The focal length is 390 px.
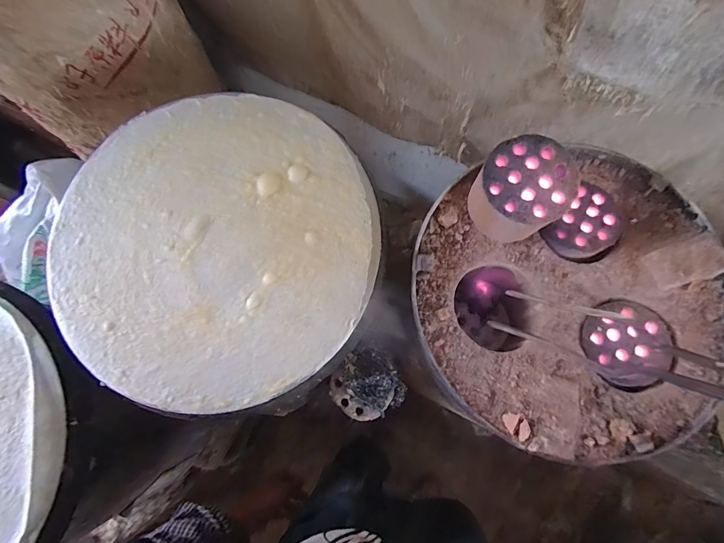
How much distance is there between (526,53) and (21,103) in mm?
789

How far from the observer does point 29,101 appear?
0.620 meters

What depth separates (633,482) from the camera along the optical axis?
3.604ft

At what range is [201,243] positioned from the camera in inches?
17.98

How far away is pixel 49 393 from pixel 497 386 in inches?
19.54

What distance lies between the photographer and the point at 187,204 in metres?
0.467

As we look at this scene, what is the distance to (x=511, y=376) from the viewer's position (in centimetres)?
45.4

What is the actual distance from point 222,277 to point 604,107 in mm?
616

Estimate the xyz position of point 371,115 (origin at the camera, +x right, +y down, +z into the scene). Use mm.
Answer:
(20, -353, 881)

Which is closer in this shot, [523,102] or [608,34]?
[608,34]

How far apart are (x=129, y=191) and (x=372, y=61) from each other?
1.600 feet

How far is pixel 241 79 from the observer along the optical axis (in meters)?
0.989

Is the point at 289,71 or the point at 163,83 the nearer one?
the point at 163,83

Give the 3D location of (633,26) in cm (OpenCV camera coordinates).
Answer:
(34.4, -31.0, 49.3)

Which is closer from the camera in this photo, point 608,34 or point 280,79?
point 608,34

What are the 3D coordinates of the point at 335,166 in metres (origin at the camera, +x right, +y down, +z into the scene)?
(-0.033, -0.130, 0.482)

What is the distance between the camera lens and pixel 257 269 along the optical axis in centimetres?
44.9

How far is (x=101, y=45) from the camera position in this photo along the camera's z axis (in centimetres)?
58.7

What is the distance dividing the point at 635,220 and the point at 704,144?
0.699 ft

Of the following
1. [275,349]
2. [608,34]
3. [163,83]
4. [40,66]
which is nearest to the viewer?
[275,349]

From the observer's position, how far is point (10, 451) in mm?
404

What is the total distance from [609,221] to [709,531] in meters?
1.068

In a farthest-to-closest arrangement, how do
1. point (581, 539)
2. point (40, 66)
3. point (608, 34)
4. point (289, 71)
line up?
point (581, 539) → point (289, 71) → point (40, 66) → point (608, 34)
